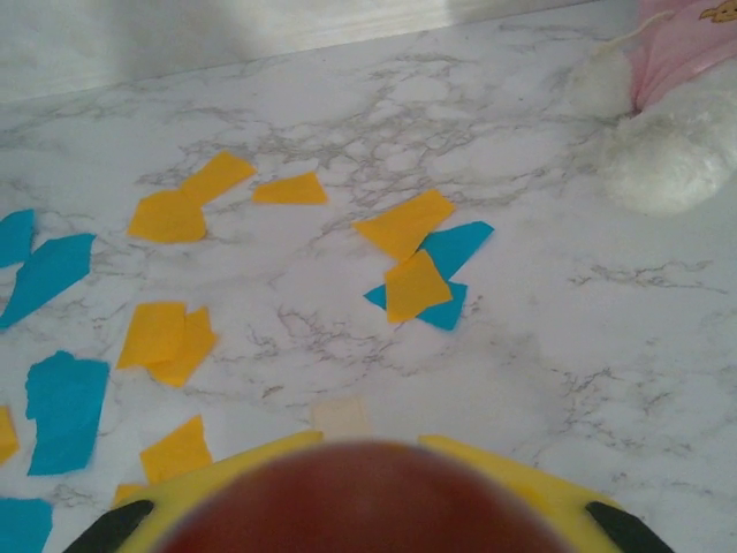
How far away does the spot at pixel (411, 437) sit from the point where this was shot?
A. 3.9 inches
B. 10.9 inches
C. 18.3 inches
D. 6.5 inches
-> B
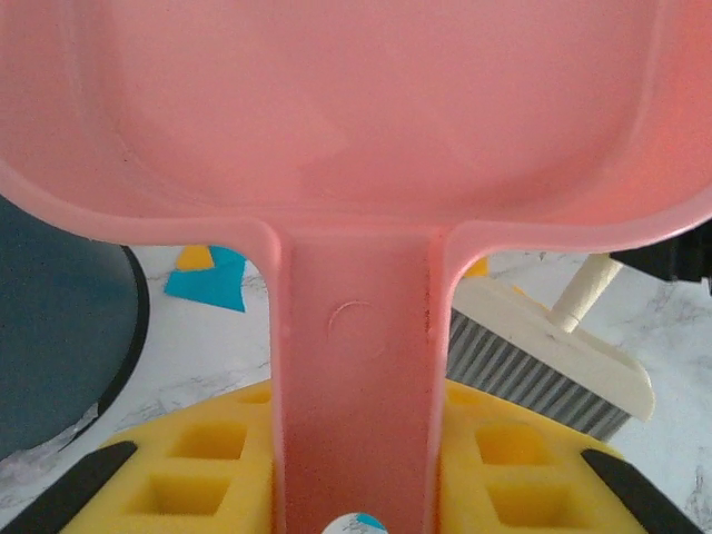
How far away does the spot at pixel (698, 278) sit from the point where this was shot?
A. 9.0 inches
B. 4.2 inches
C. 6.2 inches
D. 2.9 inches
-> A
